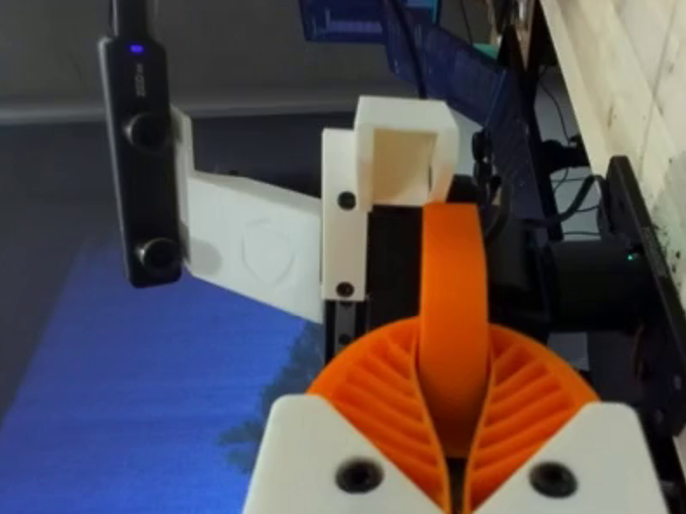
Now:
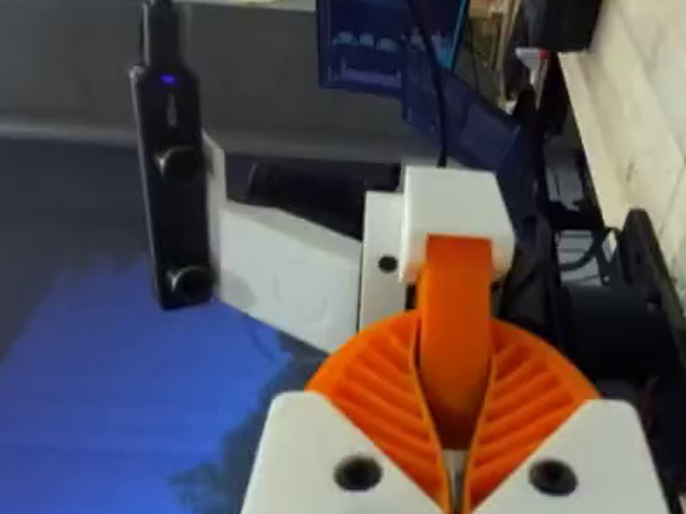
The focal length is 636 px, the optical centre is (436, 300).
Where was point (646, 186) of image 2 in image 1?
[626, 131]
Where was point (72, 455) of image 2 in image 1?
[116, 429]
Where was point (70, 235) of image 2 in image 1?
[82, 217]
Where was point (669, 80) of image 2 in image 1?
[639, 21]
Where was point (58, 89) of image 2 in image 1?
[47, 70]
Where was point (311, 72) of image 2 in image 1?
[297, 22]
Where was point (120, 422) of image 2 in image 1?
[157, 393]
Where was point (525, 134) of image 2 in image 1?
[512, 77]
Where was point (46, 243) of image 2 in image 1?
[60, 228]
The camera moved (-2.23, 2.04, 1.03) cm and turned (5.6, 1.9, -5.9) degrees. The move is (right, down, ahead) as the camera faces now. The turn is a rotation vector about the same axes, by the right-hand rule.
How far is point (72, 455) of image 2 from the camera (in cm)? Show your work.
Same point in image 1: (116, 429)
Lens distortion: small
Without the rotation = (116, 429) rotated by (-5.6, -1.9, 5.9) degrees = (66, 462)
Disparity in y = 462 − 455 = 7 px, too small to triangulate
Depth by eye ≈ 191.4 cm
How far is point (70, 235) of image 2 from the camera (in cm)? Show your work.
Same point in image 1: (82, 217)
Lens distortion: small
Without the rotation = (82, 217) rotated by (-5.6, -1.9, 5.9) degrees = (65, 241)
Disparity in y = 241 − 235 = 6 px, too small to triangulate
Depth by eye ≈ 228.8 cm
